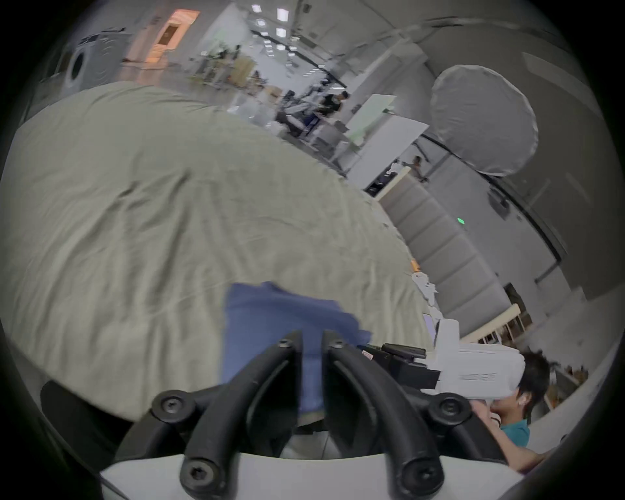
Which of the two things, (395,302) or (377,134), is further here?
(377,134)

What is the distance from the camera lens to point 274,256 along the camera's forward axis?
0.323m

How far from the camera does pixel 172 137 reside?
32.8 centimetres

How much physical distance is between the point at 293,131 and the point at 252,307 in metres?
4.097

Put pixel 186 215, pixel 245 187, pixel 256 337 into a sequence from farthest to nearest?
pixel 245 187 → pixel 186 215 → pixel 256 337

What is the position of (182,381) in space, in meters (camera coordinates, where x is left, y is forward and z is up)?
(0.129, 0.122, -0.128)

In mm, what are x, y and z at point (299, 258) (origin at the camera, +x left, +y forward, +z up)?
(27, 362, -16)

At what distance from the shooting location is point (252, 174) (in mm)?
451

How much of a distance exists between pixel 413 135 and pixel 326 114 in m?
2.109

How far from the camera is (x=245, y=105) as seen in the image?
10.947 ft

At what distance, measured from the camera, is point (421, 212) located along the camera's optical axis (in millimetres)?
1031

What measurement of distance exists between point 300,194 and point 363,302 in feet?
1.207

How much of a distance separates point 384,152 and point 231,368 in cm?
344.8

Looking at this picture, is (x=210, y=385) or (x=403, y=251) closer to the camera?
(x=210, y=385)

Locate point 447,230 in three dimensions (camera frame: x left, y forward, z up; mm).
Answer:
(-762, 866, 113)

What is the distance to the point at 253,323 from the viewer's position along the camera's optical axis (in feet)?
0.705

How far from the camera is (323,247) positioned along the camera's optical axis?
17.60 inches

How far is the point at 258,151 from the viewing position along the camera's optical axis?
0.582 meters

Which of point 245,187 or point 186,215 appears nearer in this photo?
point 186,215

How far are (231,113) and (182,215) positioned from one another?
0.861 m

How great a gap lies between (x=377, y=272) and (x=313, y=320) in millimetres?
353

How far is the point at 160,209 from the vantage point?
8.57 inches

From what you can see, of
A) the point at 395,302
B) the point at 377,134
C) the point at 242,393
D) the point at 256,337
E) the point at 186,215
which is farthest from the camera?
the point at 377,134
